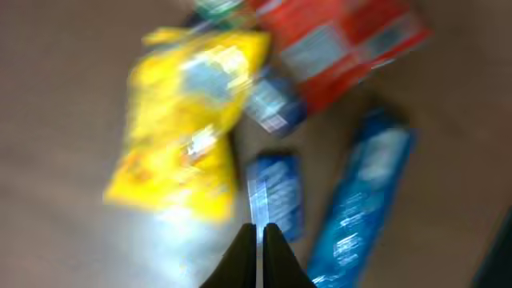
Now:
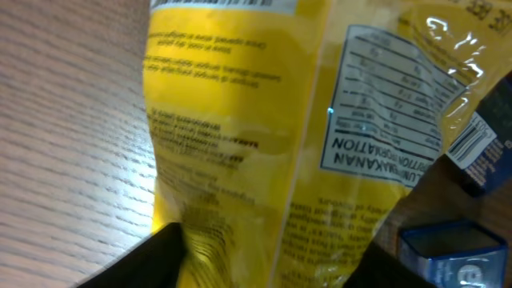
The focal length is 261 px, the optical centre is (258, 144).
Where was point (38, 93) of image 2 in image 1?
[97, 84]
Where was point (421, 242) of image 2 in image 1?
[257, 161]
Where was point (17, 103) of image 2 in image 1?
[89, 88]
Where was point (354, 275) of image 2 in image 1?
on the gripper
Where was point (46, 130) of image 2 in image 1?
[97, 99]
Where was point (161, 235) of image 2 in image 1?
on the gripper
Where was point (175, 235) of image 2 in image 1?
on the gripper
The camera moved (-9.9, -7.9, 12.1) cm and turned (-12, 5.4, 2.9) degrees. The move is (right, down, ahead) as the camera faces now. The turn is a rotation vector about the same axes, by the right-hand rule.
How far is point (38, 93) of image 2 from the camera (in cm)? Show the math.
Same point in image 1: (97, 84)
Lens distortion: small
Without the rotation = (97, 84) rotated by (12, -5.4, -2.9) degrees = (42, 26)
Parallax in y = 26 - 93 = -67 px
Pixels from centre = 26 - 144 = -118 px
Depth = (focal length * move down - pixels from centre * move ahead) / parallax = (261 * (-7.9) - (-118) * 12.1) / (-67) = (-2061.9 - (-1427.8)) / (-67) = -634.1 / (-67) = 9.5 cm
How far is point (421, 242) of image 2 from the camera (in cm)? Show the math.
Same point in image 1: (257, 161)
Lens distortion: small
Without the rotation = (257, 161) rotated by (12, -5.4, -2.9) degrees = (232, 107)
Parallax in x = 232 - 421 = -189 px
Pixels from centre = 232 - 258 = -26 px
Depth = (focal length * move right - pixels from centre * move ahead) / parallax = (261 * (-9.9) - (-26) * 12.1) / (-189) = (-2583.9 - (-314.6)) / (-189) = -2269.3 / (-189) = 12.0 cm
